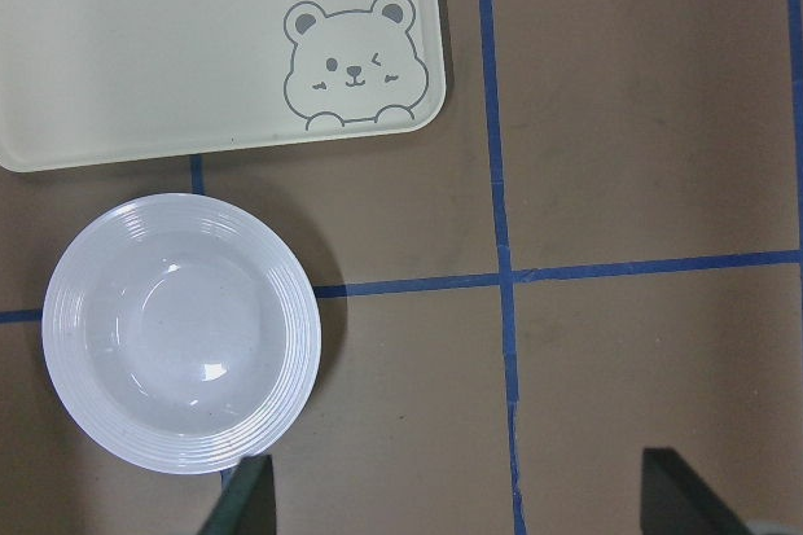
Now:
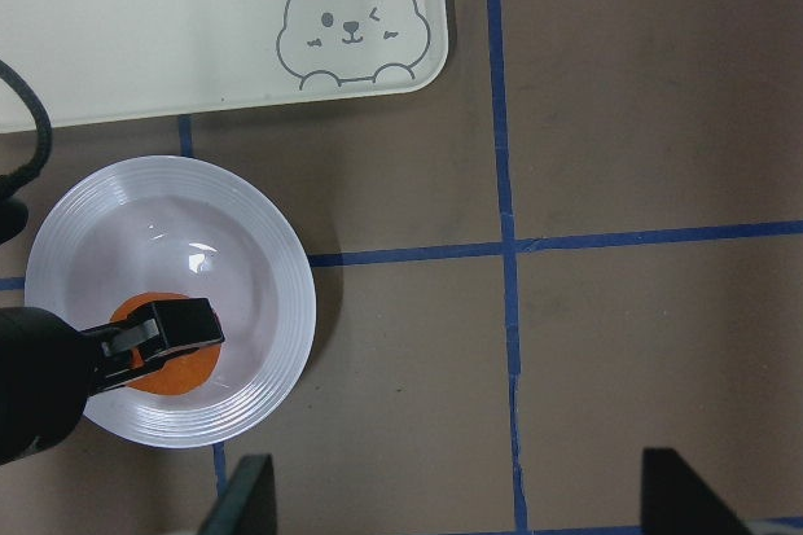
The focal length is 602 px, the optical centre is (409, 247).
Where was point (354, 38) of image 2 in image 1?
[357, 81]
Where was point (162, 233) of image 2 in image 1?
[175, 267]
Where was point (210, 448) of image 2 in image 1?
[218, 475]
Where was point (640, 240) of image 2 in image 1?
[632, 270]
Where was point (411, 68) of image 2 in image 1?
[410, 109]
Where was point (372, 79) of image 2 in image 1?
[374, 120]
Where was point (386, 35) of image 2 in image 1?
[387, 79]
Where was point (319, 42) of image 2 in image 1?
[324, 85]
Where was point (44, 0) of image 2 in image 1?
[65, 48]
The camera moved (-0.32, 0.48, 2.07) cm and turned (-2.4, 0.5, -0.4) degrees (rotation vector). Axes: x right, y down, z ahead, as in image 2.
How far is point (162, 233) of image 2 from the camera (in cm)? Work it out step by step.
Same point in image 1: (175, 267)
Lens distortion: small
Corrected for the turn = (175, 267) rotated by (2.4, -0.5, 0.4) degrees = (169, 240)
Parallax in x = 169 − 162 = 7 px, too small to triangulate
Estimated depth ≈ 46.6 cm
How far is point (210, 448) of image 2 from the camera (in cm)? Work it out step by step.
Same point in image 1: (218, 475)
Lens distortion: small
Corrected for the turn = (218, 475) rotated by (2.4, -0.5, 0.4) degrees = (214, 446)
Parallax in x = 214 − 210 = 4 px, too small to triangulate
Estimated depth ≈ 49.7 cm
